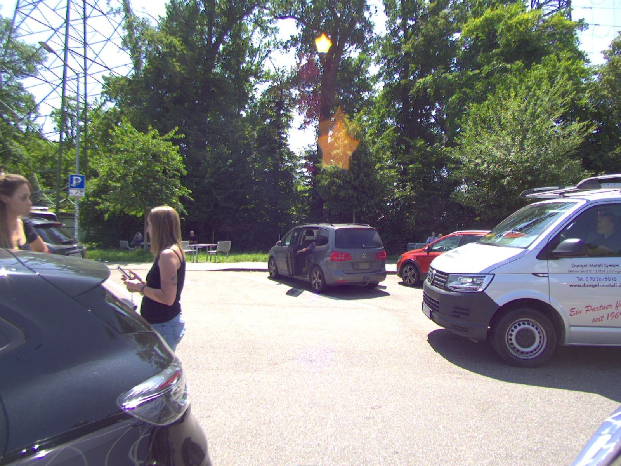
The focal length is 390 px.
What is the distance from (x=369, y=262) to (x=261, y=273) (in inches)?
184

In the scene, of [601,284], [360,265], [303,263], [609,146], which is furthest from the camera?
[609,146]

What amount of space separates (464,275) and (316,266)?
511cm

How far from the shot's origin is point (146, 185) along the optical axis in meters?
18.0

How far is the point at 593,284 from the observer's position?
4.17 meters

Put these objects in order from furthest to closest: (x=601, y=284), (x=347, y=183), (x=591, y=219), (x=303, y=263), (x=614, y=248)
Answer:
(x=347, y=183), (x=303, y=263), (x=591, y=219), (x=614, y=248), (x=601, y=284)

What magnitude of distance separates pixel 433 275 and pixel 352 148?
46.9 feet

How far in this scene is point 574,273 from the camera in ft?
13.8

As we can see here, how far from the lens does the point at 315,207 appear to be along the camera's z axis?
1167 inches

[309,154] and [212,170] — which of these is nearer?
[212,170]

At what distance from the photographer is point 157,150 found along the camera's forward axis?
58.7ft

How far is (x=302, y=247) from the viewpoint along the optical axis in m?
10.3

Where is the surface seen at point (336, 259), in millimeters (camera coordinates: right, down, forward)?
(592, 578, 8772)

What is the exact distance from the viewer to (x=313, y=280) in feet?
31.1

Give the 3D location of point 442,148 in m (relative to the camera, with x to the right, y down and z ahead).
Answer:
(9.07, -5.62, 26.44)

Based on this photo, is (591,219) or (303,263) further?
(303,263)

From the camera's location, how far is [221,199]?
26719 millimetres

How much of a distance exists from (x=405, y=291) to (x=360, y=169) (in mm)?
11333

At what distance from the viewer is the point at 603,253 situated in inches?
175

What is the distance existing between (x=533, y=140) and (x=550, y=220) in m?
16.6

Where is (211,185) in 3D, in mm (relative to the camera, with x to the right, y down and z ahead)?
(-6904, -3184, 26797)

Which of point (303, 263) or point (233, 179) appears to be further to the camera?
point (233, 179)

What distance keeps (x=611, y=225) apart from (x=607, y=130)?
21.6 meters
